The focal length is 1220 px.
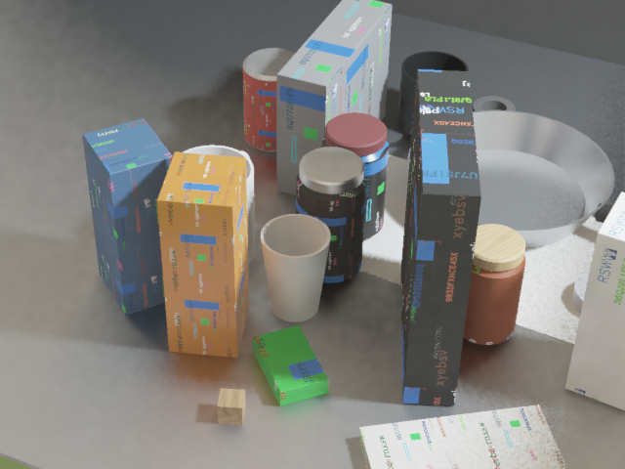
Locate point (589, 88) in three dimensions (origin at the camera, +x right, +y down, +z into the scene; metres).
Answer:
(0.374, -0.197, 1.642)

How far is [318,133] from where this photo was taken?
137.4cm

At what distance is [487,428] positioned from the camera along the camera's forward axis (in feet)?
3.742

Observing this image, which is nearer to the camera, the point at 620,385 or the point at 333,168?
the point at 620,385

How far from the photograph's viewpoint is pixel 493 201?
1.433 meters

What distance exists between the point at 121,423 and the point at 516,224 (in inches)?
20.38

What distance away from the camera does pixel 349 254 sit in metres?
1.296

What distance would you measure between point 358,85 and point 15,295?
0.466m

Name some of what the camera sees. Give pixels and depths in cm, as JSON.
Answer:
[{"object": "pan", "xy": [539, 176], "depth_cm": 147.4}, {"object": "jar", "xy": [335, 205], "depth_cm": 124.7}]

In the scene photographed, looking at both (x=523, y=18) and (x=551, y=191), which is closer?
(x=551, y=191)

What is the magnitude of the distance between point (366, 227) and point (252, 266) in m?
0.135

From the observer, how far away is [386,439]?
3.701 ft

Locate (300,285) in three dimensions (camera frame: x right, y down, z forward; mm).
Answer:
(-12, 52, 1235)

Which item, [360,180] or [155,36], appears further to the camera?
[155,36]

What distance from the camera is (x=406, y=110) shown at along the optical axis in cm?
152.8

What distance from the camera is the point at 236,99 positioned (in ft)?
5.271

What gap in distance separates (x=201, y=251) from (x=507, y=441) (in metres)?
0.335

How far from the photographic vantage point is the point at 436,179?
3.409 feet
